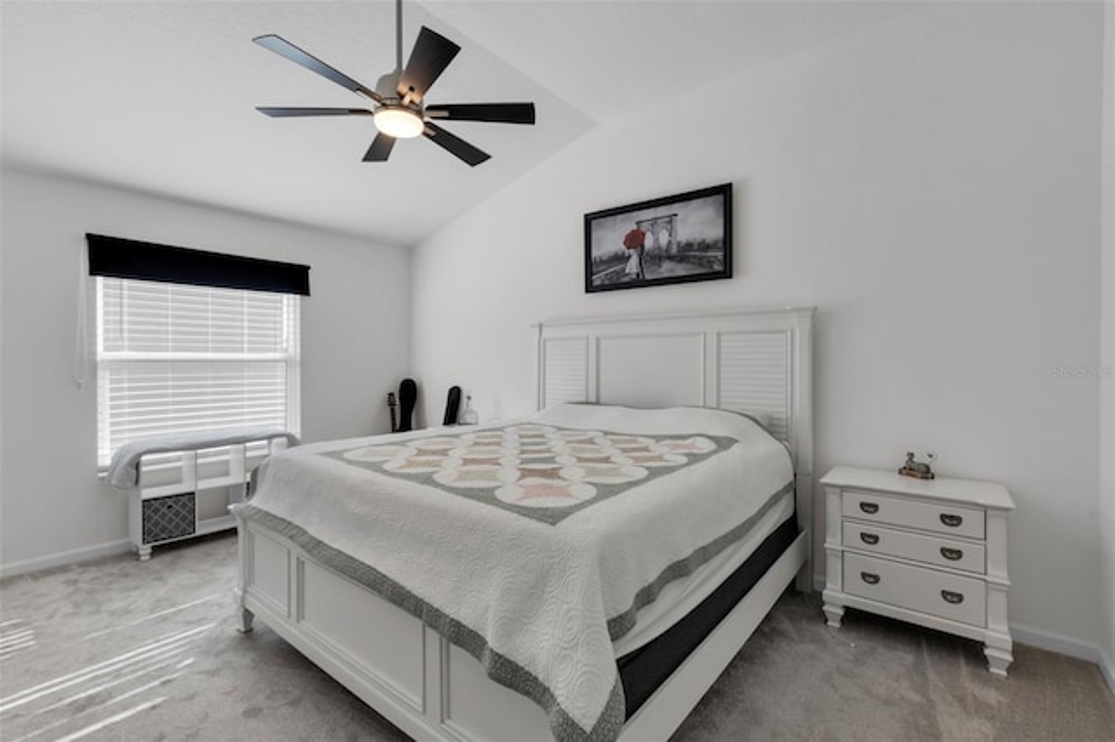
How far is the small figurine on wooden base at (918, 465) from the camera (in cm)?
239.1
